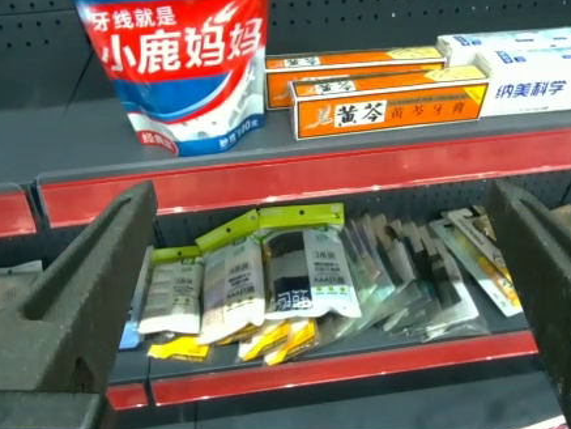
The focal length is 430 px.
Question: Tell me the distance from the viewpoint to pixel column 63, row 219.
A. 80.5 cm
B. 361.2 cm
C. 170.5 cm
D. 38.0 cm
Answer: D. 38.0 cm

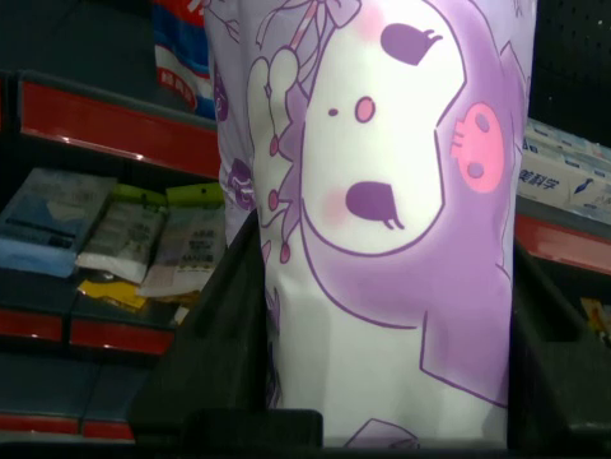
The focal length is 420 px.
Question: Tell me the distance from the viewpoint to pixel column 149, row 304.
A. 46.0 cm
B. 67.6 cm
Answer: B. 67.6 cm

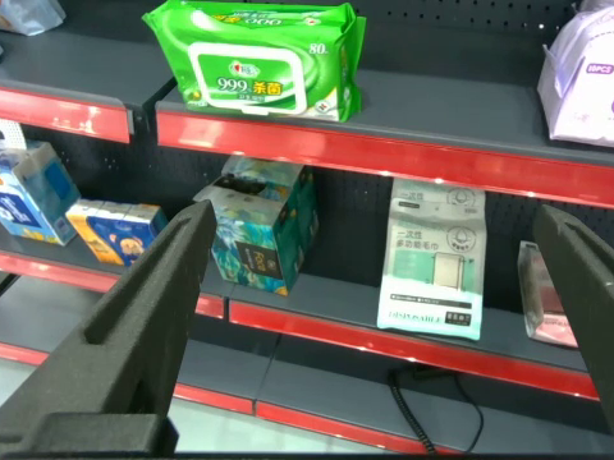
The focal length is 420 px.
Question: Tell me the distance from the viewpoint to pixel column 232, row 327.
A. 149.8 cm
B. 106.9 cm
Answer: B. 106.9 cm

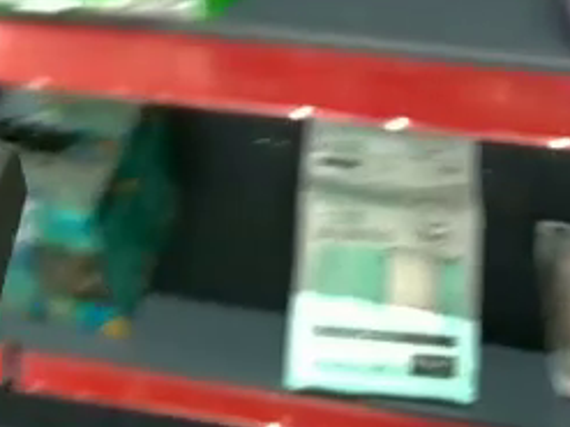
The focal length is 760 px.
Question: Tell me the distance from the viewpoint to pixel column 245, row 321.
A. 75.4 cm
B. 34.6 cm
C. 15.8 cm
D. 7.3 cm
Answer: A. 75.4 cm

